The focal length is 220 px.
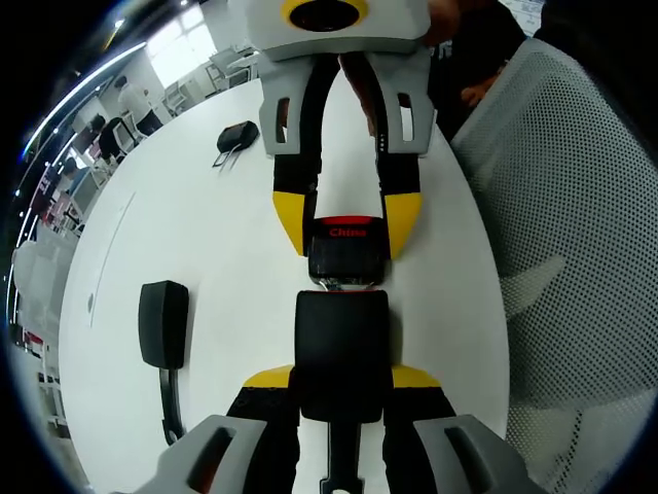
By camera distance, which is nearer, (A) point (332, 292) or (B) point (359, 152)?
(A) point (332, 292)

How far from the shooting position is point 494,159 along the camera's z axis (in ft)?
0.495

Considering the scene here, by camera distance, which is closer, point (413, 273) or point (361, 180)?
point (413, 273)

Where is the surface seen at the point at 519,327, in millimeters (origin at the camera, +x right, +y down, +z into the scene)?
(136, 50, 116)

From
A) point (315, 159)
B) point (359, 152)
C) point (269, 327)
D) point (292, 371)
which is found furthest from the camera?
point (359, 152)

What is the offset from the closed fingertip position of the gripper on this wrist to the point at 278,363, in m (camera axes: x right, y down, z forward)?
(-0.044, 0.010, 0.014)

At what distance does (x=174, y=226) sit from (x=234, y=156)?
4.56 inches

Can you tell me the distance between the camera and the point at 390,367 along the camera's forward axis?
0.096m

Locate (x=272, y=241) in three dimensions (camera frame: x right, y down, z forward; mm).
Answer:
(-53, -16, 169)

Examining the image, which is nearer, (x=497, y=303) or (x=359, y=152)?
(x=497, y=303)

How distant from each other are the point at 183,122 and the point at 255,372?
0.624 meters

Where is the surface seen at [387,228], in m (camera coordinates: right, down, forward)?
(0.029, -0.019, 0.129)

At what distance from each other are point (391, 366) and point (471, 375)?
0.066 meters

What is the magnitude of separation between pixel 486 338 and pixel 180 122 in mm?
748

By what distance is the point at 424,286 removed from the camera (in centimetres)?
13.9

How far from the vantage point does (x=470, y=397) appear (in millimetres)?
103

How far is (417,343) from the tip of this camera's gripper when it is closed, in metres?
0.048

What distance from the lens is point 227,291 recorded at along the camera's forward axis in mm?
156

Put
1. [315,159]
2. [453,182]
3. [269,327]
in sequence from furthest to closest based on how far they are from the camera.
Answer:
[453,182], [269,327], [315,159]

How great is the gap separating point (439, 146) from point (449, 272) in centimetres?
14.7

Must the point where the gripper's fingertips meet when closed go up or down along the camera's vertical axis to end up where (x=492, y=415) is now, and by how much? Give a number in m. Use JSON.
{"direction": "down", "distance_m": 0.048}

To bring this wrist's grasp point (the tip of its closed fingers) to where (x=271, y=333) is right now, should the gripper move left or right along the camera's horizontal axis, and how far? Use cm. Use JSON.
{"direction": "left", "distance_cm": 5.0}

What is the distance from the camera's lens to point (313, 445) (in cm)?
10.3

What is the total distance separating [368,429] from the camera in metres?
0.105

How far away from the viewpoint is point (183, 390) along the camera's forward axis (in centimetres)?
12.4

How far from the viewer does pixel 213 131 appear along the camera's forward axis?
11.44 inches

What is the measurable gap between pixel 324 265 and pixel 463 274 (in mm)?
98
